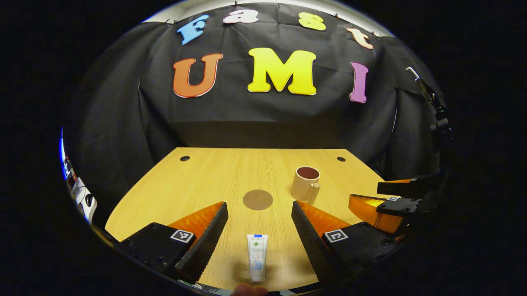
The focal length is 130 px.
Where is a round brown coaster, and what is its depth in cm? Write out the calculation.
Pixel: (257, 199)
Endpoints: (242, 200), (273, 200)
Apparent size = 273 - 242 = 31 px
Physical size: about 8.9 cm
Depth = focal length * physical size / apparent size = 130 * 8.9 / 31 = 37.3 cm
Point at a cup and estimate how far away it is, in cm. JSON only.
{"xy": [305, 183], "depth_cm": 32.5}
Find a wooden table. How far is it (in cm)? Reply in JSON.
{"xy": [197, 181], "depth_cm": 40.3}
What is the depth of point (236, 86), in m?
0.553
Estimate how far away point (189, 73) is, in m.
0.495
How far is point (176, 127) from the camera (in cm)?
59.4
